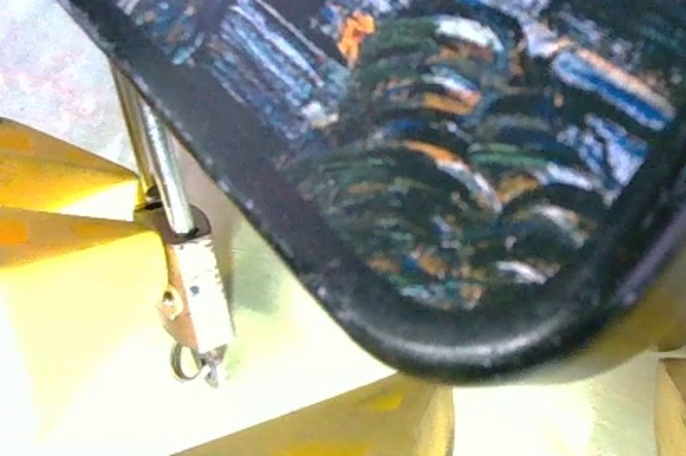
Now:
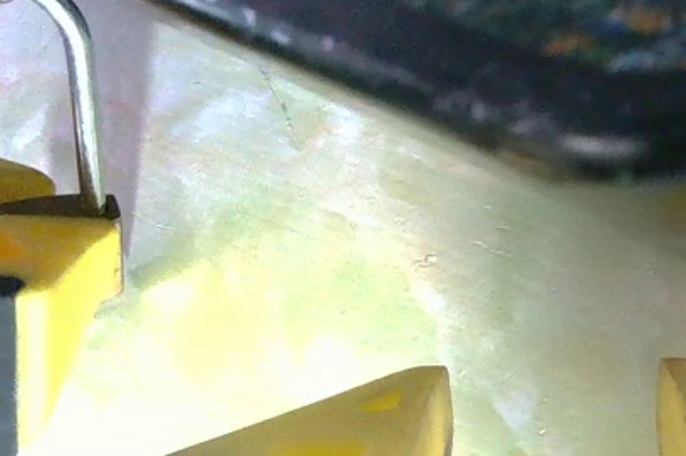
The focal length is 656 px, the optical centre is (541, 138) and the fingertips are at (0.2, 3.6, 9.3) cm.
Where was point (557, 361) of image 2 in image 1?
[613, 385]
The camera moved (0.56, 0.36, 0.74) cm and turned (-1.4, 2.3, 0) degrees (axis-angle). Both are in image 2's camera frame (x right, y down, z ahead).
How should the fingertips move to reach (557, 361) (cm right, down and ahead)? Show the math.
Match in image 1: (613, 385)
Lens distortion: small
With the camera's turn undone = (613, 385) rotated by (1.4, -2.3, 0) degrees = (586, 366)
Shift in x = 586 - 557 = 29 px
Pixels from centre = 586 - 541 = 45 px
Depth = (focal length * move right - pixels from centre * move ahead) / shift = (656 * 0.56 - 45 * 0.74) / 29 = (367.36 - 33.3) / 29 = 334.06 / 29 = 11.5 cm
Right of the camera = (x - centre x) * depth / focal length = (557 - 541) * 11.5 / 656 = 0.3 cm
Down from the camera = (y - centre y) * depth / focal length = (361 - 138) * 11.5 / 656 = 3.9 cm
Offset = (right, down, depth) - fingertips = (0.3, 3.9, 11.5) - (0.2, 3.6, 9.3) = (0.1, 0.3, 2.2) cm
Between the fingers? no
